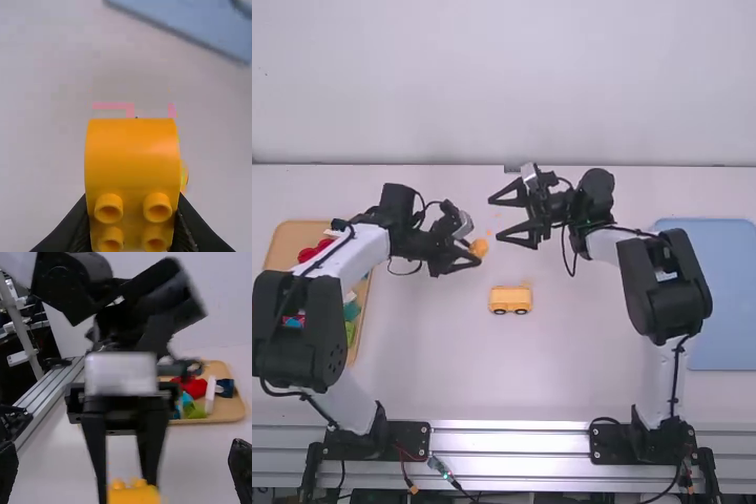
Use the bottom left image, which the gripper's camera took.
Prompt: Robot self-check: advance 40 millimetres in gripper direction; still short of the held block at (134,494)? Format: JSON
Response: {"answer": false}

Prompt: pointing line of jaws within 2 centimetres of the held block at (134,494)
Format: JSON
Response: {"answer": false}

